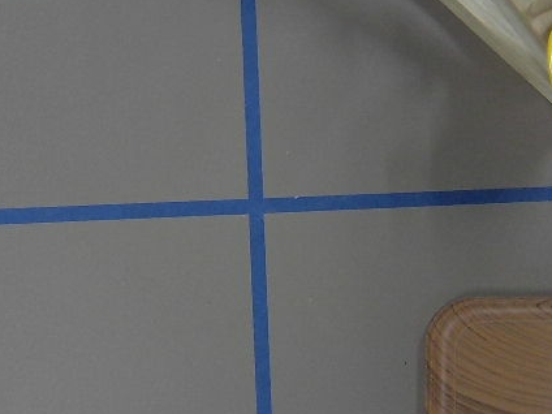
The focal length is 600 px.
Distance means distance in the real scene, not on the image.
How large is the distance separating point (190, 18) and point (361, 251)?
0.189m

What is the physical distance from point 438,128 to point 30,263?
282mm

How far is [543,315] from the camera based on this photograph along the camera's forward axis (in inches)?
16.28

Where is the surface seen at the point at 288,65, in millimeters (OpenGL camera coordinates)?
(8, 93, -397)

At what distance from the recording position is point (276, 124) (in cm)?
39.7

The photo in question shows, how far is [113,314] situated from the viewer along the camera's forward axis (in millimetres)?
384

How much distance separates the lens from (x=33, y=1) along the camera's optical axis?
0.371 meters

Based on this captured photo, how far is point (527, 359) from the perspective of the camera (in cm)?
41.2

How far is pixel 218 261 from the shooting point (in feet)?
1.291

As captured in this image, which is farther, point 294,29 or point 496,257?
point 496,257

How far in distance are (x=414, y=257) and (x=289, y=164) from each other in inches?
4.14

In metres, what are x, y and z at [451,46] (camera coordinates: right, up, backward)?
(0.117, 0.108, -0.414)

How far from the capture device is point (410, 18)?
0.409 metres

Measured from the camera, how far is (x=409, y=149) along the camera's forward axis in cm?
41.1

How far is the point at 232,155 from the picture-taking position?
39.3cm

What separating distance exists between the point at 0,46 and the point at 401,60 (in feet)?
0.851

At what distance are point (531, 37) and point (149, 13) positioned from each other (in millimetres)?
237

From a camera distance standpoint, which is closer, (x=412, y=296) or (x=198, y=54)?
(x=198, y=54)

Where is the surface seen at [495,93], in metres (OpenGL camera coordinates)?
(0.148, 0.077, -0.420)

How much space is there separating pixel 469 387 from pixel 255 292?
0.501 feet
